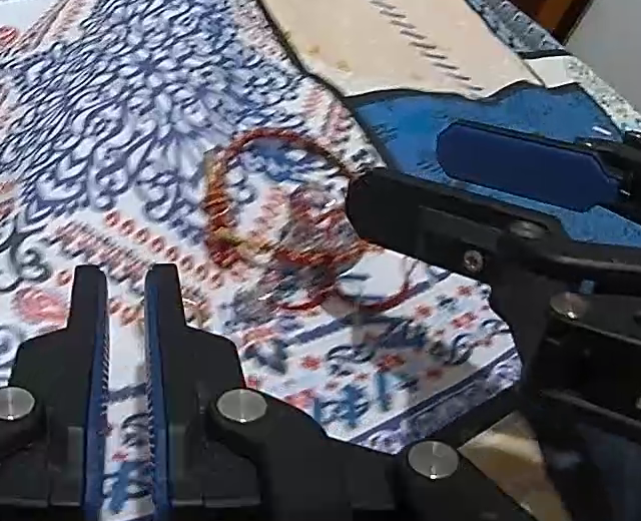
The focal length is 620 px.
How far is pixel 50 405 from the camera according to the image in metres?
0.082

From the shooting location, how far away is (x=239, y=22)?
25.0cm

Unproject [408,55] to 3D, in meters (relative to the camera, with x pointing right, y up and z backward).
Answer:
(0.050, 0.104, -0.313)

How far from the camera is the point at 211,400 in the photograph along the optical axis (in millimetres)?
90

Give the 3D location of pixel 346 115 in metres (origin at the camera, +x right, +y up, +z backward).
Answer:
(0.011, 0.055, -0.236)

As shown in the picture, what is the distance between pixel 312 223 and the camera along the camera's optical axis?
7.93 inches

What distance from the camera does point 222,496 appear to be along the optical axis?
0.076 meters

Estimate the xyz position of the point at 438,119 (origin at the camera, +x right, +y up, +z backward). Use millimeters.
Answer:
(51, 56, -254)

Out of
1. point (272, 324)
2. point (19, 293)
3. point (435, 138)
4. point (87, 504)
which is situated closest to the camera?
point (87, 504)

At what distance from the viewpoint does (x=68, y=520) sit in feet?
0.225

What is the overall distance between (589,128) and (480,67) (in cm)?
7.6

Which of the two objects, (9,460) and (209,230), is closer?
(9,460)

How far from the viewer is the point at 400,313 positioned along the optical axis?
18.5 centimetres

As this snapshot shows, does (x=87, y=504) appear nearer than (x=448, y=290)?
Yes

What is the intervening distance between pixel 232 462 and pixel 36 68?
20.6 centimetres

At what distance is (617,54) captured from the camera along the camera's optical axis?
116.1 cm

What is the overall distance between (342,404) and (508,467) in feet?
0.159

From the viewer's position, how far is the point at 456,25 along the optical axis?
13.83 inches

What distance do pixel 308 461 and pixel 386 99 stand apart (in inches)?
7.78

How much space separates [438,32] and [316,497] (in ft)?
1.055

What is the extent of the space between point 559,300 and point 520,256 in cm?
2.1

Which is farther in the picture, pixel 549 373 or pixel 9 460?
pixel 549 373

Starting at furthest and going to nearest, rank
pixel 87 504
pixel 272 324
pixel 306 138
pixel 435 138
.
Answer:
pixel 435 138, pixel 306 138, pixel 272 324, pixel 87 504
